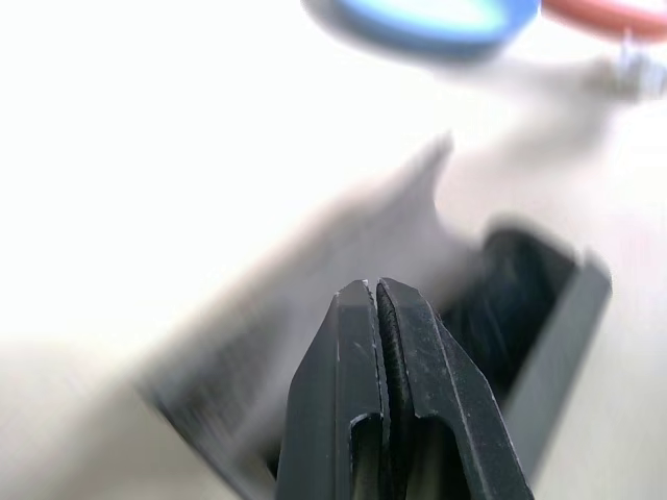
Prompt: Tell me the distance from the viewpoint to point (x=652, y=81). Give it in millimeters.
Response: 339 mm.

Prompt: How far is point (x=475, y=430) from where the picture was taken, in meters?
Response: 0.06 m.

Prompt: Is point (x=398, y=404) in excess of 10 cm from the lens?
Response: No.

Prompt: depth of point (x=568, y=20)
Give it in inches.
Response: 15 in.

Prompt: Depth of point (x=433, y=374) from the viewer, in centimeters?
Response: 6 cm.

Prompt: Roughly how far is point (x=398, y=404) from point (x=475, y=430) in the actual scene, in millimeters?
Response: 11 mm.

